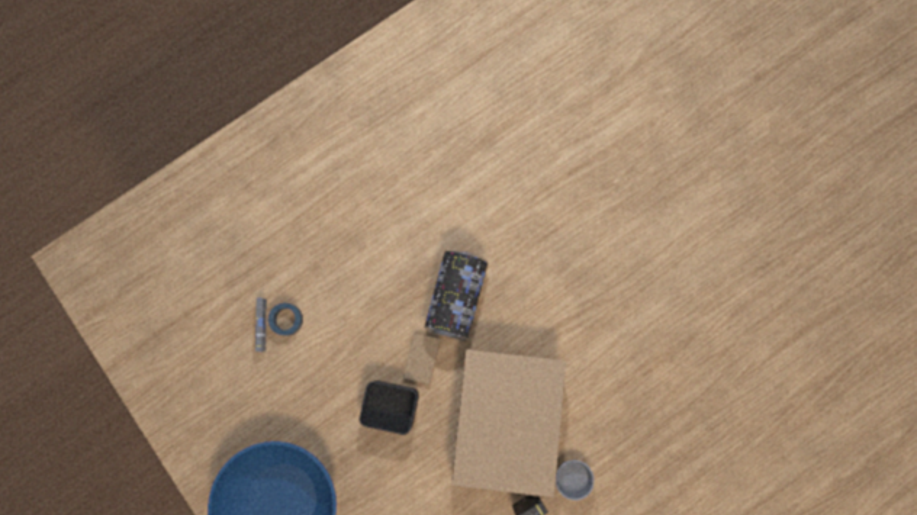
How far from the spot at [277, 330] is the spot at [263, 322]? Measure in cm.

~2.5 centimeters.

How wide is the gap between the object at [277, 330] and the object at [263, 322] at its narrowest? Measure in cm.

~0.7 centimeters.

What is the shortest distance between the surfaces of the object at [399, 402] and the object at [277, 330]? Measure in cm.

~13.3 centimeters.

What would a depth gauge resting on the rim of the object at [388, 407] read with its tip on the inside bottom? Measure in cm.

~4.2 centimeters.

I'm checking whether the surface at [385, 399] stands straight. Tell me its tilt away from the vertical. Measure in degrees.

~90°.

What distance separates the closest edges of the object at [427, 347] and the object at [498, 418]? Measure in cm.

~4.0 centimeters.

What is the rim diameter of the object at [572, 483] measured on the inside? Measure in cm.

~5.0 centimeters.

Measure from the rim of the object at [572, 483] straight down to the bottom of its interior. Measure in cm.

~1.9 centimeters.

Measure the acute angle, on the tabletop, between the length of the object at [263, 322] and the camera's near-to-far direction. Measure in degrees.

~1°.

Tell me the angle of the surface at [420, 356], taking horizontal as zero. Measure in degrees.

~0°.

